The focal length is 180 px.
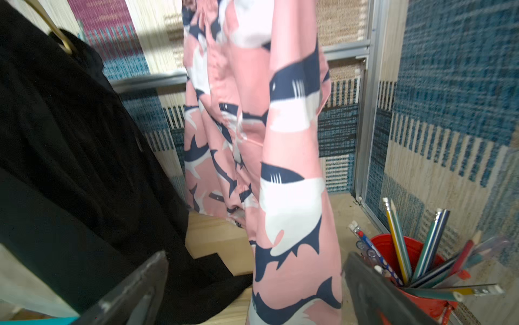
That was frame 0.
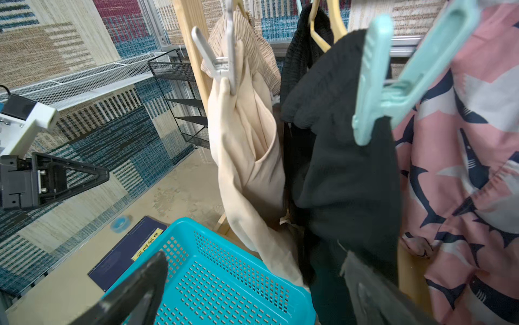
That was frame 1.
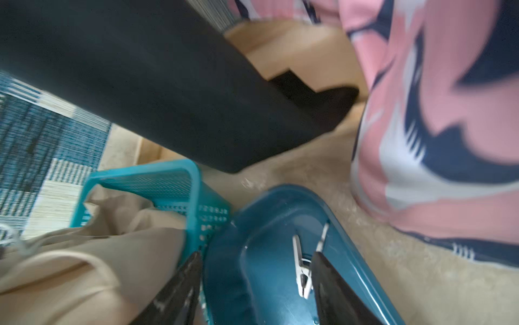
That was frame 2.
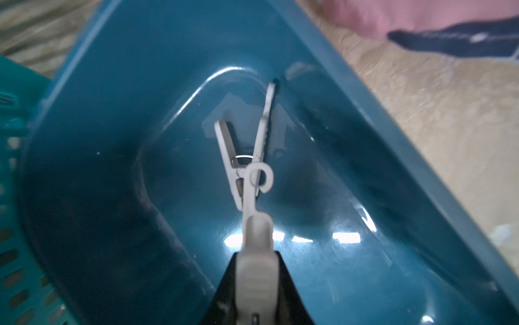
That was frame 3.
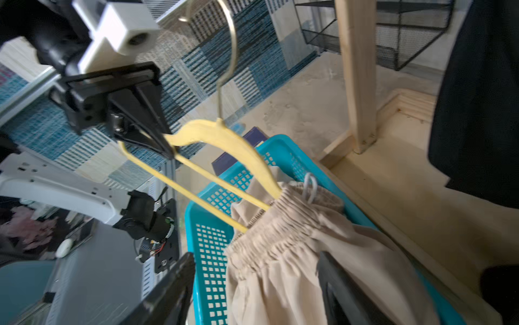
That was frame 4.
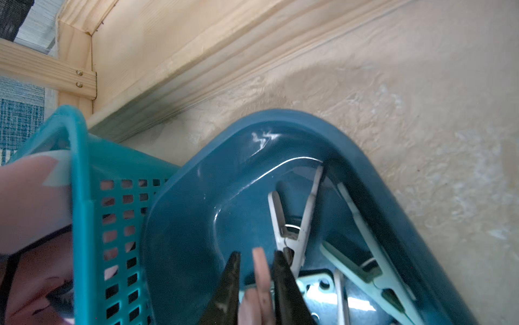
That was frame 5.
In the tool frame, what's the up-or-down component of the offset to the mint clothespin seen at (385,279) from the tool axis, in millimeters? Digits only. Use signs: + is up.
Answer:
-14
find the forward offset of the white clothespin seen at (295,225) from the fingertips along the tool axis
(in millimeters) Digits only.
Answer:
45
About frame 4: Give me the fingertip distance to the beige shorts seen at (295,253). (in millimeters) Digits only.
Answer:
75
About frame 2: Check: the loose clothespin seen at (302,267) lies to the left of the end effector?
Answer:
nope
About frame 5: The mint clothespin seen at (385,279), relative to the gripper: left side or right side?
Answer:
right
